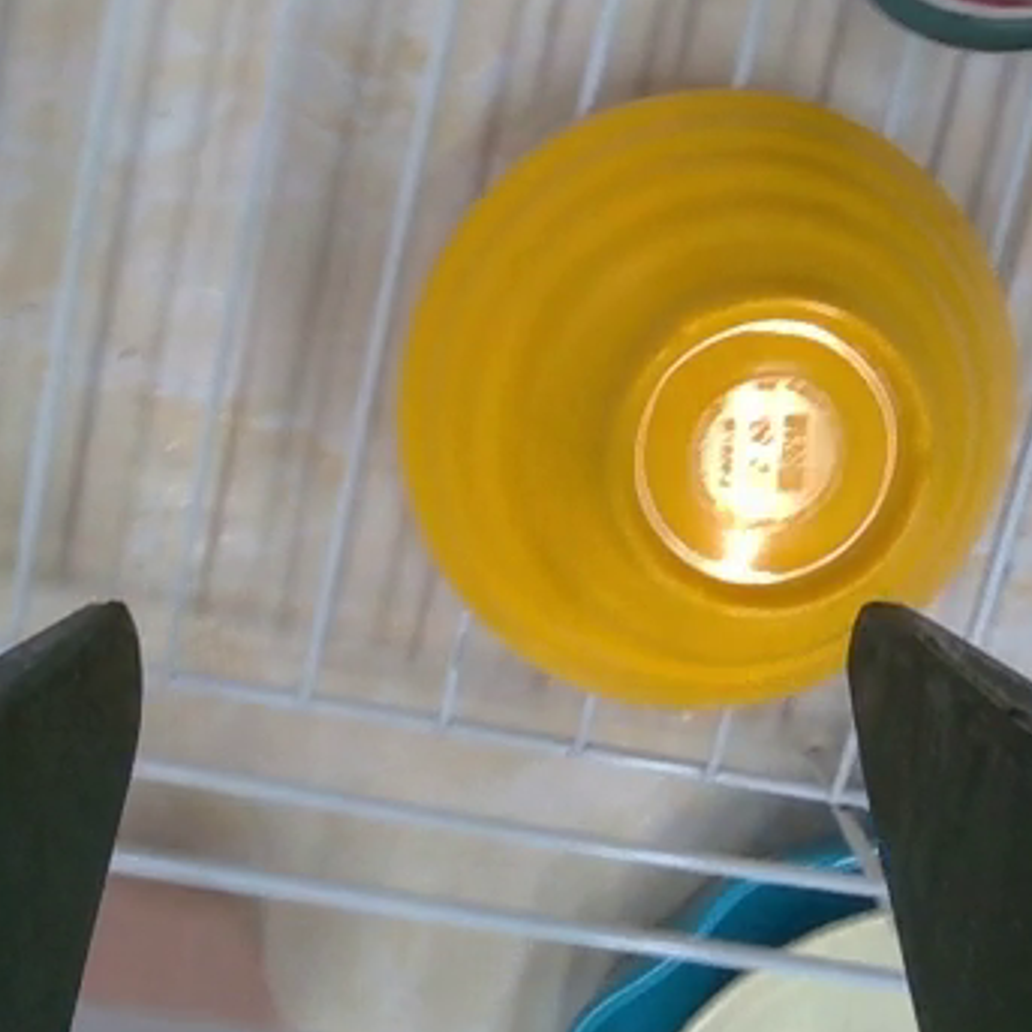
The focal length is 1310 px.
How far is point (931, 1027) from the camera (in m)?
0.120
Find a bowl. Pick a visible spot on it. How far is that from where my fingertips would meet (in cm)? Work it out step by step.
Where the fingertips would meet: at (495, 628), depth ≈ 14.9 cm
Bowl: at (711, 377), depth ≈ 21.5 cm
Ahead = object depth - fingertip depth = 21.5 - 14.9 = 6.6 cm
Right of the fingertips ≈ 3.4 cm
Down from the fingertips ≈ -3.2 cm
Total distance = √(ahead² + right² + down²) = √(6.6² + 3.4² + (-3.2)²) = 8.1 cm
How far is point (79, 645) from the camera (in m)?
0.126
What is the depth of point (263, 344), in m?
0.281
